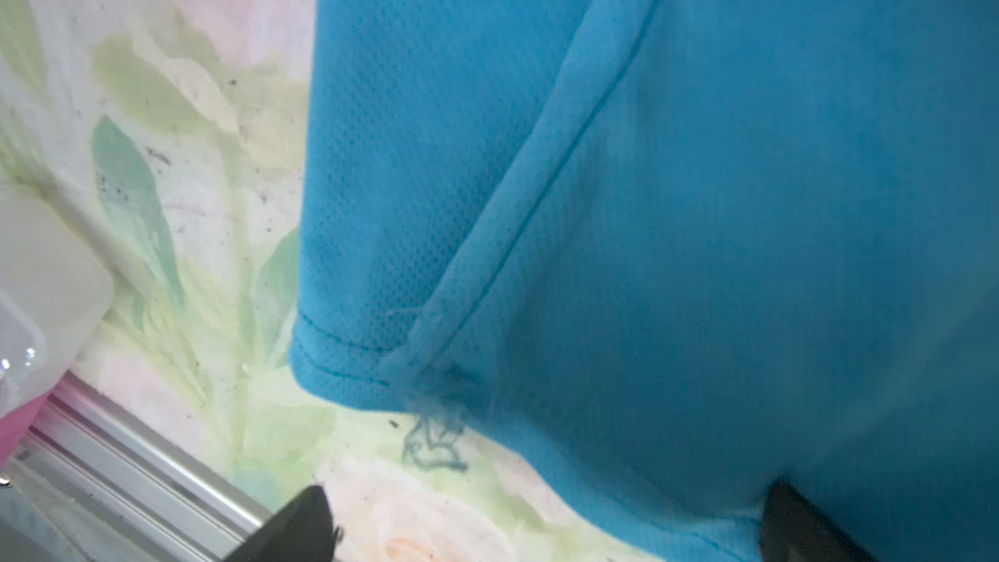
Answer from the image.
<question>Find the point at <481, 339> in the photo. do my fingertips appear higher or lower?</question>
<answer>In the photo, the fingertips appear lower than the point at <481, 339>.</answer>
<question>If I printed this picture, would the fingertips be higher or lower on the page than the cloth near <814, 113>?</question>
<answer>The fingertips are lower in the picture.</answer>
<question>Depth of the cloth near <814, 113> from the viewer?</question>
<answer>It's roughly 2.7 inches from the lens.</answer>
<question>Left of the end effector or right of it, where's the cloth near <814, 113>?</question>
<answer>I'd say right.</answer>
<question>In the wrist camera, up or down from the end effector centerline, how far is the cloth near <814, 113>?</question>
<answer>3.0 inches up in the tool frame.</answer>
